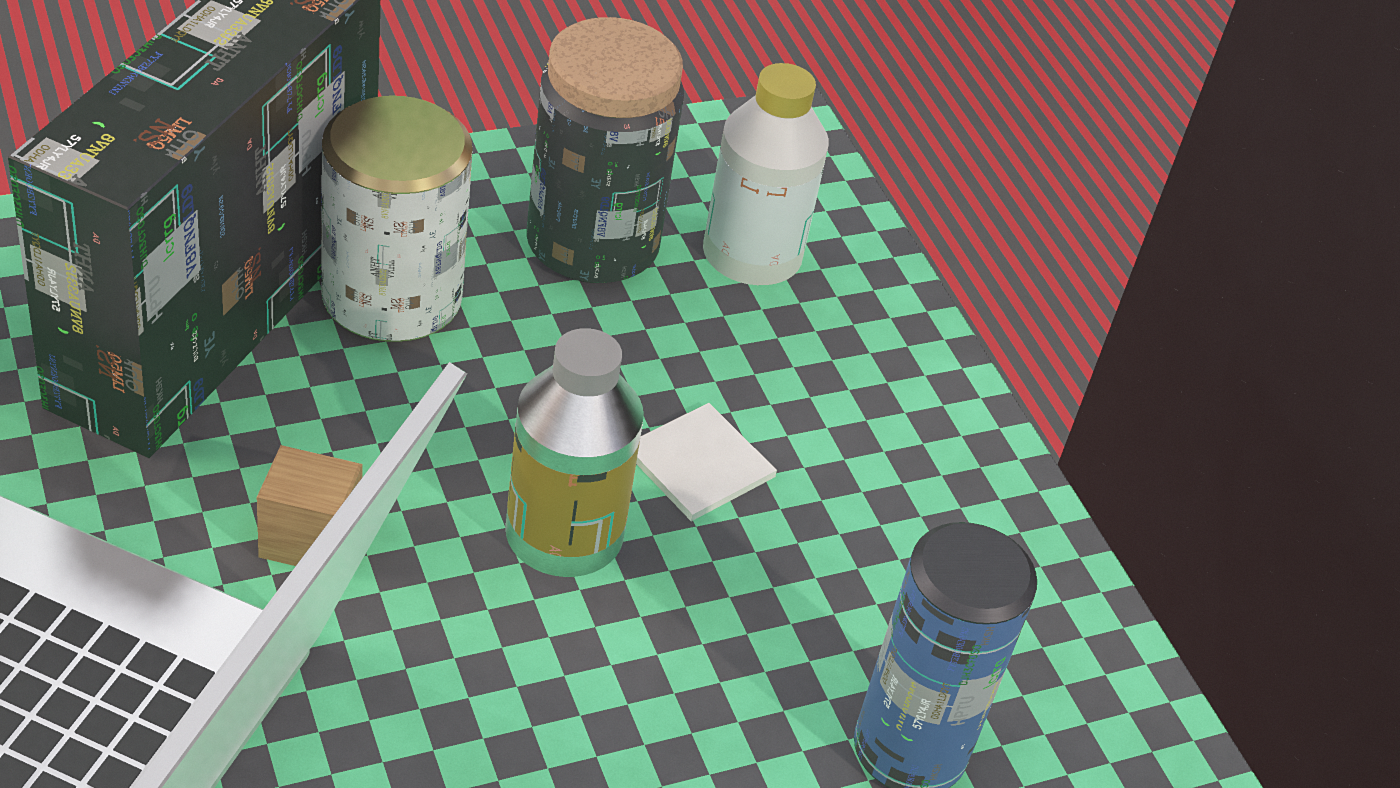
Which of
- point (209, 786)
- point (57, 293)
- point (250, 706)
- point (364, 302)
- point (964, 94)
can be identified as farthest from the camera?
point (964, 94)

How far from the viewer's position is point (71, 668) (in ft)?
2.946

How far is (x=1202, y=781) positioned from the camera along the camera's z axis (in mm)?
951

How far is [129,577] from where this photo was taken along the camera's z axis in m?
0.936

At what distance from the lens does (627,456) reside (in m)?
0.940

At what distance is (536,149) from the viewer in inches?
42.94

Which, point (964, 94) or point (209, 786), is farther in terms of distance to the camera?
point (964, 94)

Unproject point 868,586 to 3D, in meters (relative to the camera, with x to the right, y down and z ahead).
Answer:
(0.082, 0.094, 1.006)

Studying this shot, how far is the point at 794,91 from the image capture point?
3.523 feet

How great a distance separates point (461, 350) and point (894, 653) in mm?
322

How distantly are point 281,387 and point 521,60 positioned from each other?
1.809 metres

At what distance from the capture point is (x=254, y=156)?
3.199 ft

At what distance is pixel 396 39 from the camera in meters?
2.793

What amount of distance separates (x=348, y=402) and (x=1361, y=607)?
0.708 meters

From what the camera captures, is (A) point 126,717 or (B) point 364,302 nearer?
(A) point 126,717

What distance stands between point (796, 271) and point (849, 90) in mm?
1734

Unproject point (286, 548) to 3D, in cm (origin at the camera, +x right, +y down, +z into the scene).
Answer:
(-19.2, 7.2, 95.8)
